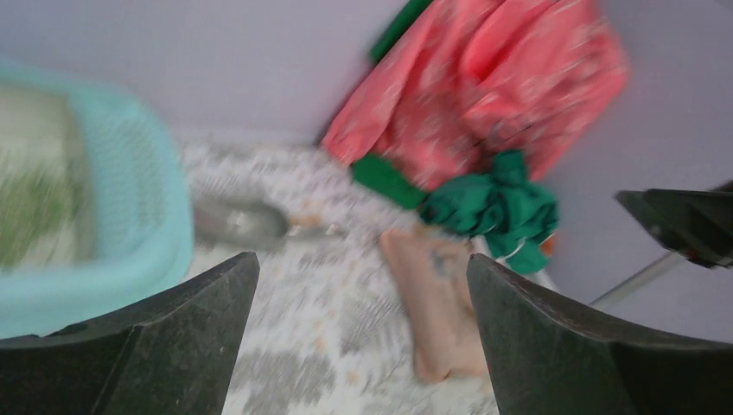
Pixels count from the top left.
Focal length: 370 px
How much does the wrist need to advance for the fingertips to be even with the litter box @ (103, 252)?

Approximately 10.6 cm.

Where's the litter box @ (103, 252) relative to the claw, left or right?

Left, judging by the image.

